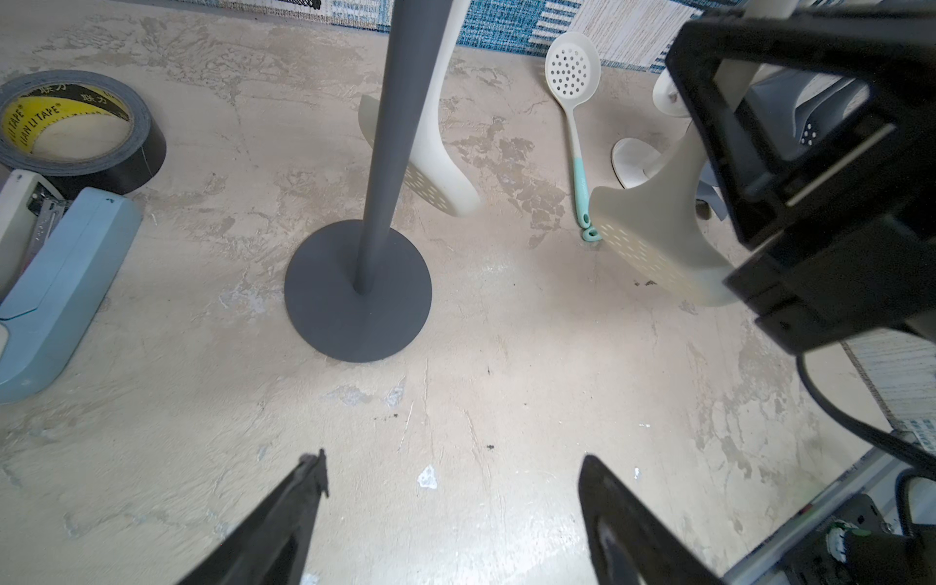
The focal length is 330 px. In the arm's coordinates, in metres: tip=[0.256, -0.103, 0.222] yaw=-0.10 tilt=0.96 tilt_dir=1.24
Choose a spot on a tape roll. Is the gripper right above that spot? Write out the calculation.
Tape roll: pixel (138, 153)
Spot straight below the gripper: (376, 459)
Offset right in the image ≈ -0.220 m
Offset up in the image ≈ 0.215 m
Image right, in the arm's axes = (cos(yaw), sin(yaw)) = (cos(-0.10), sin(-0.10)) = (0.995, -0.100)
Image up, in the arm's axes = (-sin(yaw), cos(yaw)) = (0.100, 0.995)
Move = offset right · image right + offset up · image up = -0.220 · (0.995, -0.100) + 0.215 · (0.100, 0.995) = (-0.197, 0.236) m
New position = tip + move = (0.256, -0.103) + (-0.197, 0.236) = (0.059, 0.133) m
Length of the move = √((-0.197)² + 0.236²) = 0.307 m
Lined up (within 0.02 m)? 0.307 ≥ 0.02, so no
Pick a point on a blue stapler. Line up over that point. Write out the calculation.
Blue stapler: pixel (73, 275)
Spot straight below the gripper: (376, 459)
Offset right in the image ≈ -0.218 m
Offset up in the image ≈ 0.107 m
Image right, in the arm's axes = (cos(yaw), sin(yaw)) = (cos(-0.10), sin(-0.10)) = (0.995, -0.100)
Image up, in the arm's axes = (-sin(yaw), cos(yaw)) = (0.100, 0.995)
Move = offset right · image right + offset up · image up = -0.218 · (0.995, -0.100) + 0.107 · (0.100, 0.995) = (-0.206, 0.128) m
New position = tip + move = (0.256, -0.103) + (-0.206, 0.128) = (0.050, 0.025) m
Length of the move = √((-0.206)² + 0.128²) = 0.243 m
Lined up to begin with (within 0.02 m)? 0.243 ≥ 0.02, so no
